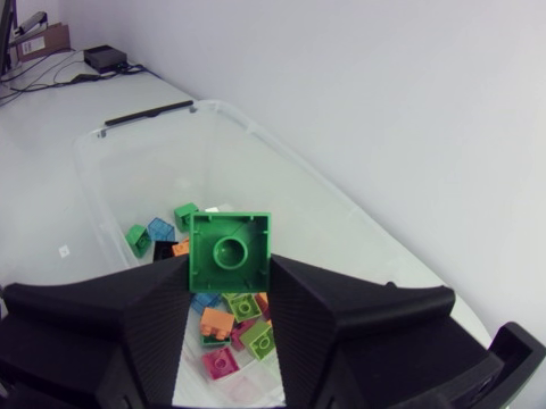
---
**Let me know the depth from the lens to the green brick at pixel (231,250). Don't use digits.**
four inches

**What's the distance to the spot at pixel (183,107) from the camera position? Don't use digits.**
ten inches

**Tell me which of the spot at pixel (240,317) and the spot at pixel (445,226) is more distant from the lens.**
the spot at pixel (445,226)

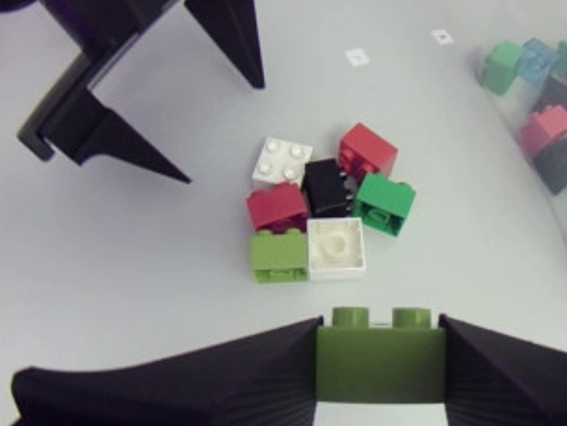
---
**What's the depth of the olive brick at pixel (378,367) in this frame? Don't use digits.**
four inches

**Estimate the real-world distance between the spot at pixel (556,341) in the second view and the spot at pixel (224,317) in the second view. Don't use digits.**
eight inches

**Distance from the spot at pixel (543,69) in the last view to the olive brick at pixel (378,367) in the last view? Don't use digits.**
nine inches

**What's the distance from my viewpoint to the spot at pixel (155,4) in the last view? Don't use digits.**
six inches

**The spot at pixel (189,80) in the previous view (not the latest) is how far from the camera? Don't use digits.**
twenty-five inches

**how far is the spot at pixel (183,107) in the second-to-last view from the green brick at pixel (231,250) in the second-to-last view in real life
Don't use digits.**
nine inches

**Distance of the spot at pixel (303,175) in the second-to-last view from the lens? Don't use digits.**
ten inches

